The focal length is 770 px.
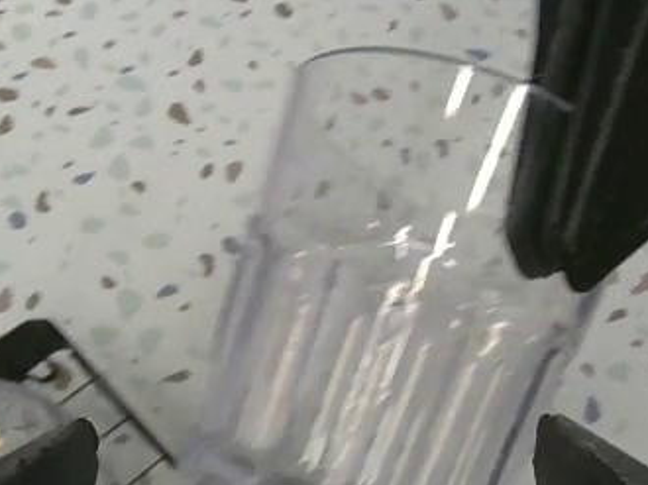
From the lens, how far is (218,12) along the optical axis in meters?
0.684

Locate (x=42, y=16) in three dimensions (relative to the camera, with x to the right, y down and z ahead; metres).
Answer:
(-0.239, -0.191, 0.676)

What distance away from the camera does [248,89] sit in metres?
0.643

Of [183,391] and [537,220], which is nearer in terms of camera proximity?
[537,220]

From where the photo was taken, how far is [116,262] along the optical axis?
559mm

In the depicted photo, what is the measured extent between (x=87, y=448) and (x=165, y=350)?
39.1 centimetres

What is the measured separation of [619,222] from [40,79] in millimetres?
594

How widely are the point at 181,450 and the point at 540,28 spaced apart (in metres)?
0.413

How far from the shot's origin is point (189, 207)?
0.585 m

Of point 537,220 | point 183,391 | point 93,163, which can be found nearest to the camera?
point 537,220

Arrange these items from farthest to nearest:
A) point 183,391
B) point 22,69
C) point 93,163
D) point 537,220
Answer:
point 22,69 > point 93,163 > point 183,391 > point 537,220

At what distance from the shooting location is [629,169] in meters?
0.134

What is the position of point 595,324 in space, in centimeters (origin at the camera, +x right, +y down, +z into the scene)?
(19.7, 6.0, 54.2)

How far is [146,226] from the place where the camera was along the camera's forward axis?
0.575 m

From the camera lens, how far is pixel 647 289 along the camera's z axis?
0.558m

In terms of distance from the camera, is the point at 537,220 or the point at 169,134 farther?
the point at 169,134

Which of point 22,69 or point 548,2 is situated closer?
point 548,2

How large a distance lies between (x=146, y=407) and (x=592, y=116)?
16.92 inches

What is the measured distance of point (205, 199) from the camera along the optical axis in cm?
58.8

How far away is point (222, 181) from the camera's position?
1.957 ft

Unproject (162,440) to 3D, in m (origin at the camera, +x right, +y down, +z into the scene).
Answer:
(-0.105, 0.129, 0.495)

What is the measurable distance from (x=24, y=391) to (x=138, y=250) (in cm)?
18.3
